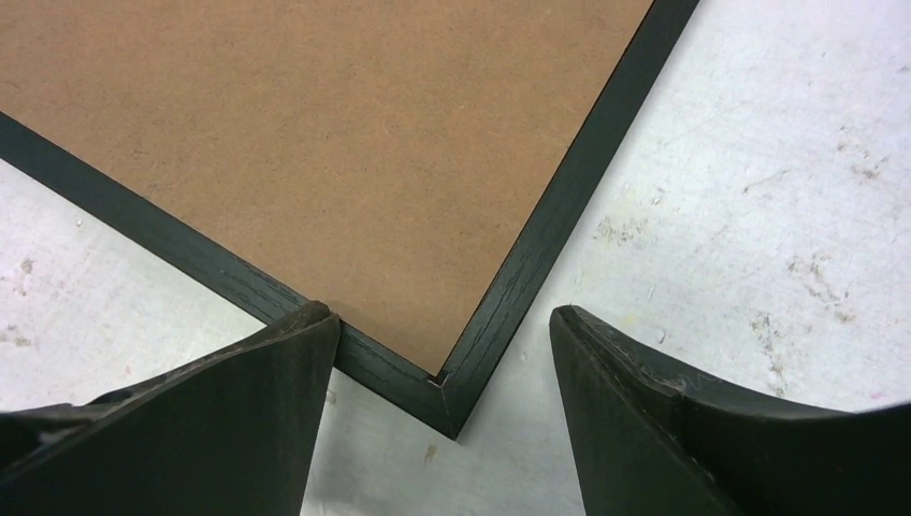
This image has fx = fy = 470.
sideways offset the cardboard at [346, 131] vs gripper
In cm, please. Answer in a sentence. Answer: I need to move sideways to line up with the cardboard at [346, 131], and the move is 4 cm to the left.
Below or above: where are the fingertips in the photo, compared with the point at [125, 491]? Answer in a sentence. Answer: In the photo, the fingertips are above the point at [125, 491].
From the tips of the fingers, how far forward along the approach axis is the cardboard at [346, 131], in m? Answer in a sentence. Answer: The axial distance from the jaws to the cardboard at [346, 131] is 0.07 m.
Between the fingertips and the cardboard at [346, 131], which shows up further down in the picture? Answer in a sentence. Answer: In the picture, the fingertips appear further down.
